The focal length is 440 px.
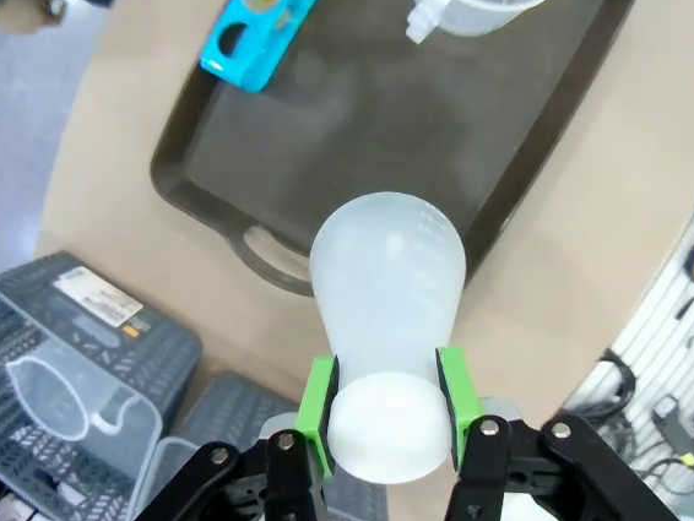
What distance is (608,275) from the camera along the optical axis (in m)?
0.381

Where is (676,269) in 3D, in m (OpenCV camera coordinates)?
(0.460, 0.013, 0.503)

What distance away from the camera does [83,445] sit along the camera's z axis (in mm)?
510

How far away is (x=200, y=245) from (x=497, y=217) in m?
0.268

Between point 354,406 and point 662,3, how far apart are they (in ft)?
1.466

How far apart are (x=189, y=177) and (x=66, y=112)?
4.311 feet

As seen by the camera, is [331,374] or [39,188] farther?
[39,188]

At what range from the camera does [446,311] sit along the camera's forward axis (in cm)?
18.2

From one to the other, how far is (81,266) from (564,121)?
0.481 meters

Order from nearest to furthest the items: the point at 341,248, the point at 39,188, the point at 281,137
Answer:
the point at 341,248 → the point at 281,137 → the point at 39,188

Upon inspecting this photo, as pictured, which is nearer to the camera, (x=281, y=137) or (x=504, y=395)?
(x=281, y=137)

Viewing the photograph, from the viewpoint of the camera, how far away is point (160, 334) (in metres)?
0.399

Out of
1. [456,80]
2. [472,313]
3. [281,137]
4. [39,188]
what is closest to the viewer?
[456,80]

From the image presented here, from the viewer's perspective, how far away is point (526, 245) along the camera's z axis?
0.381m

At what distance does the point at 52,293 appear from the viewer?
349 millimetres

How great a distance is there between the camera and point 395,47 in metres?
0.333

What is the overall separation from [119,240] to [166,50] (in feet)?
0.633

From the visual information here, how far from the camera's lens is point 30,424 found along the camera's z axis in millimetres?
483

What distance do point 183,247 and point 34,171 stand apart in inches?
56.45

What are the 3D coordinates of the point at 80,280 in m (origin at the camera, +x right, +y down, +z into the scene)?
(-0.267, 0.020, 0.392)

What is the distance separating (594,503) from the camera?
0.255 ft

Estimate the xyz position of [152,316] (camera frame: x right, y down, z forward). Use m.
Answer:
(-0.195, 0.057, 0.415)

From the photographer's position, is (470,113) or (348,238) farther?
(470,113)
